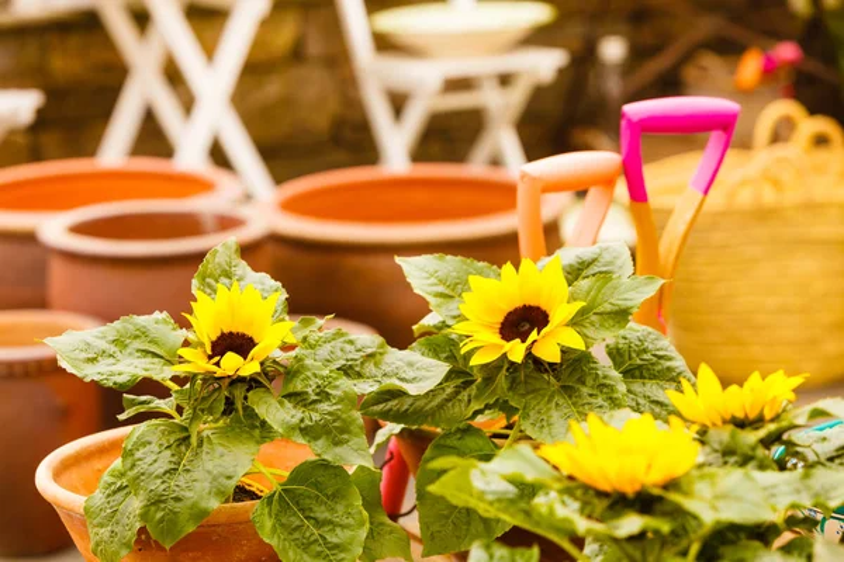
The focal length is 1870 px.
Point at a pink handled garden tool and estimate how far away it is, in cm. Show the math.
Location: (688, 201)
Endpoints: (646, 325), (685, 97)
Span in pixels = √((685 − 646)² + (325 − 97)²) = 231 px
True span ≈ 23.7 cm
Distance = focal length × true span / span in pixels = 1870 × 23.7 / 231 = 191.9 cm
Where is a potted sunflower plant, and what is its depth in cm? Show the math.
Location: (522, 367)
Endpoints: (404, 457), (654, 277)
Span in pixels = √((654 − 404)² + (457 − 277)²) = 308 px
True span ≈ 28.5 cm
Distance = focal length × true span / span in pixels = 1870 × 28.5 / 308 = 173.0 cm
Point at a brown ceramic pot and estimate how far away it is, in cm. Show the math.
Location: (383, 228)
Endpoints: (273, 262), (566, 197)
Span in pixels = √((566 − 273)² + (262 − 197)²) = 300 px
True span ≈ 40.3 cm
Distance = focal length × true span / span in pixels = 1870 × 40.3 / 300 = 251.2 cm
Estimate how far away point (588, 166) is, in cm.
186.0
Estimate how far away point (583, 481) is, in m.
1.499
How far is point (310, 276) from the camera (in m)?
2.504
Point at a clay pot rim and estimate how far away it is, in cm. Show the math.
Location: (401, 228)
Endpoints: (269, 211), (567, 203)
Span in pixels = √((567 − 269)² + (211 − 203)²) = 298 px
True span ≈ 40.1 cm
Distance = focal length × true span / span in pixels = 1870 × 40.1 / 298 = 251.6 cm
